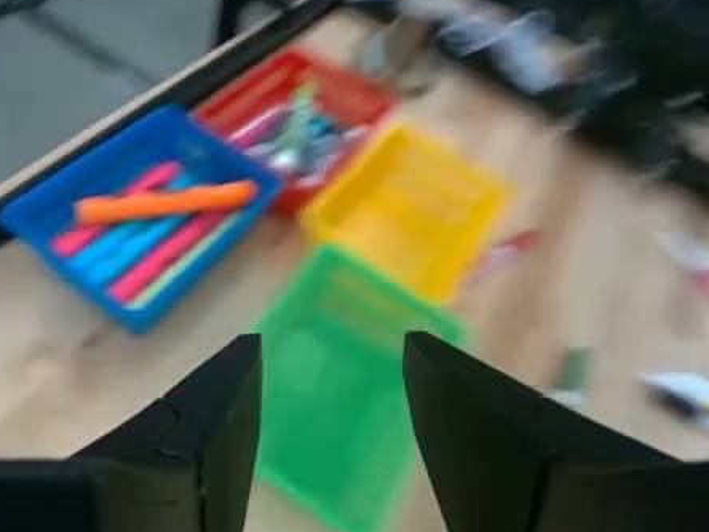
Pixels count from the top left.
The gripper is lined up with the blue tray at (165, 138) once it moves 0.110 metres to the left and 0.013 metres up.
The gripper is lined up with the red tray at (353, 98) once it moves 0.045 metres to the right and 0.041 metres up.
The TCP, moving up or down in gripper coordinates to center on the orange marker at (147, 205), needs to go 0.026 metres down.
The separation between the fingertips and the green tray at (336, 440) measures 0.241 metres.
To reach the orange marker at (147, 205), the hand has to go left.
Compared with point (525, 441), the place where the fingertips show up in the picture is higher.
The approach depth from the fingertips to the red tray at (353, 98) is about 0.391 metres.
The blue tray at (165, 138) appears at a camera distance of 0.404 metres.
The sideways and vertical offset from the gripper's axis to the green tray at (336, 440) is 0.018 metres to the right and 0.161 metres down.
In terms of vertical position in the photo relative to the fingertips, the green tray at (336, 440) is further down.
